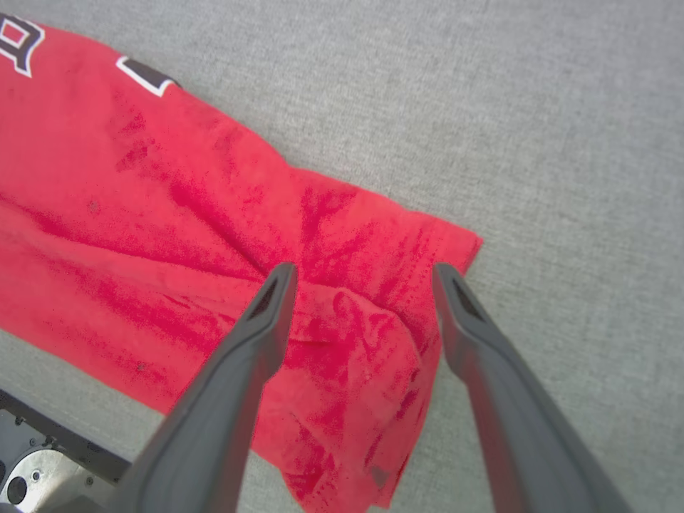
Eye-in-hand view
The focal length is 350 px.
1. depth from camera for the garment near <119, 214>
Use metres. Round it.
0.16m
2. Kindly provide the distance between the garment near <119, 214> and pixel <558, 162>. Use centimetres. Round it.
19cm
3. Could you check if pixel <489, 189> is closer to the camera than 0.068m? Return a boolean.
False
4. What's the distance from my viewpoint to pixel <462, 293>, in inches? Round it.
4in
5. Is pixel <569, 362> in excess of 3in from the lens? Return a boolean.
True
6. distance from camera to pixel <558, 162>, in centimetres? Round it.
15cm
